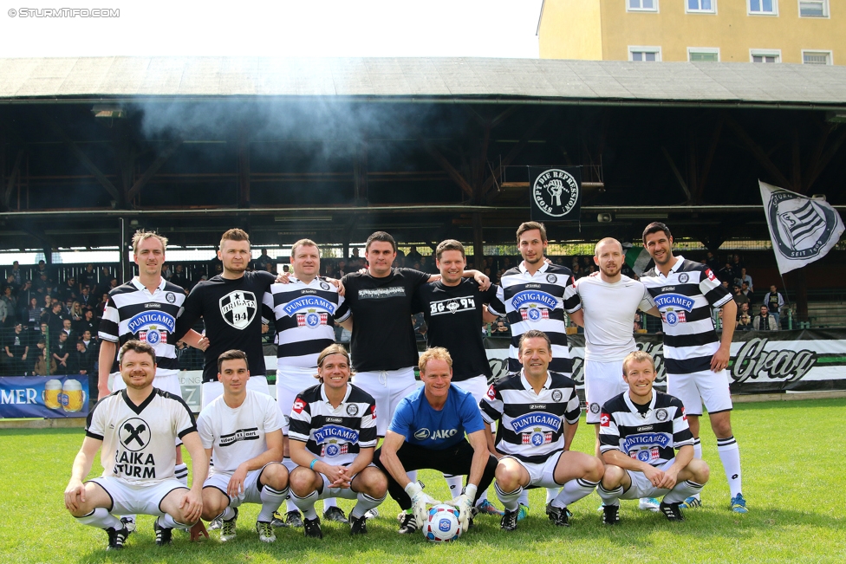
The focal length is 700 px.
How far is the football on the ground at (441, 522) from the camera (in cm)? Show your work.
Edges: (422, 527), (460, 527)
Actual size ≈ 22.2 cm
Size in the image = 460 − 422 = 38 px
Depth = focal length × actual size ÷ size in the image = 700 × 22.2 ÷ 38 = 408.9 cm
